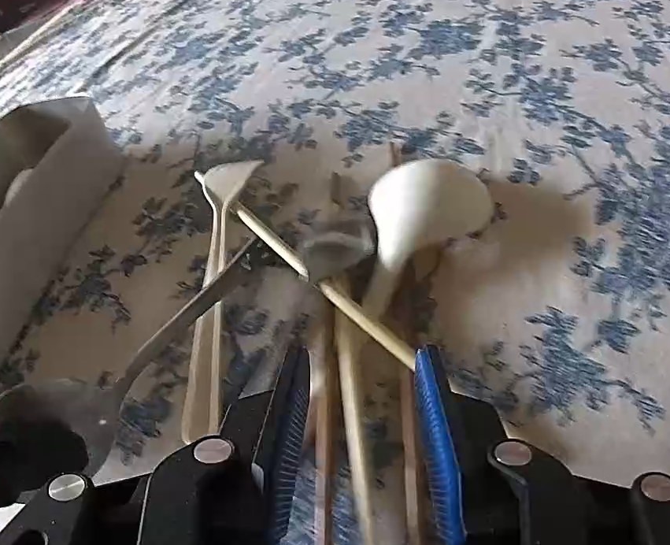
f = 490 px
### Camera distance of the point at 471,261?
roughly 20.1 cm

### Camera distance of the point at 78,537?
roughly 5.9 cm

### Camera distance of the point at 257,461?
roughly 8.0 cm

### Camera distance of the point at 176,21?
roughly 47.1 cm

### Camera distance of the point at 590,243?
roughly 19.2 cm

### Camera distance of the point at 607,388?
roughly 15.3 cm

